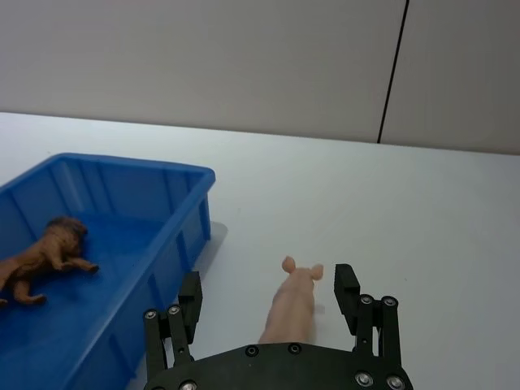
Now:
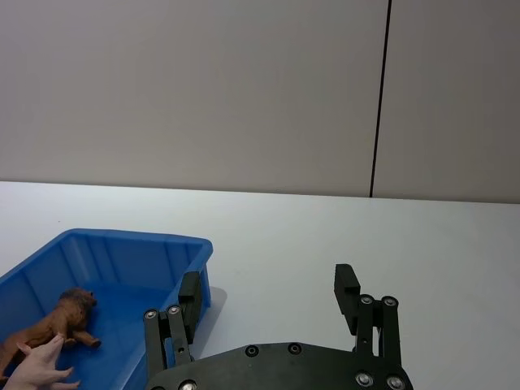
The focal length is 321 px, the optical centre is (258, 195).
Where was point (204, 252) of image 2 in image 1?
[206, 180]
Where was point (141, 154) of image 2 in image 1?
[136, 84]
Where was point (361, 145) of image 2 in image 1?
[373, 85]
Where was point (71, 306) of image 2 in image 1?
[63, 233]
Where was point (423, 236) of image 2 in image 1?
[430, 184]
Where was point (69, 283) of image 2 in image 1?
[59, 208]
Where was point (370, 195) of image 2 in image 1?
[378, 140]
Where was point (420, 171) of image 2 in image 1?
[432, 119]
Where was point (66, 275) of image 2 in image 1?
[57, 201]
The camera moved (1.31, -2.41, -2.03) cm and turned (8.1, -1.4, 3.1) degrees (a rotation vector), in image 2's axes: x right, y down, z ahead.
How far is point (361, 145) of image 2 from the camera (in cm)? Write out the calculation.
In image 1: (373, 85)
Lens distortion: small
With the camera's turn undone = (373, 85) rotated by (-8.1, 1.4, -3.1) degrees = (373, 127)
Disparity in y = 127 − 145 = -18 px
Pixels from centre = 127 − 195 = -68 px
Depth = (focal length × move down − pixels from centre × move ahead) / disparity = (321 × (-2.41) − (-68) × (-2.03)) / (-18) = (-773.61 − 138.04) / (-18) = -911.65 / (-18) = 50.6 cm
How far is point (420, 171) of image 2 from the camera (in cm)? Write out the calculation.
In image 1: (432, 119)
Lens distortion: small
With the camera's turn undone = (432, 119) rotated by (-8.1, 1.4, -3.1) degrees = (435, 156)
Disparity in x = 435 − 420 = 15 px
Pixels from centre = 435 − 258 = 177 px
Depth = (focal length × move right − pixels from centre × move ahead) / disparity = (321 × 1.31 − 177 × (-2.03)) / 15 = (420.51 − (-359.31)) / 15 = 779.82 / 15 = 52.0 cm
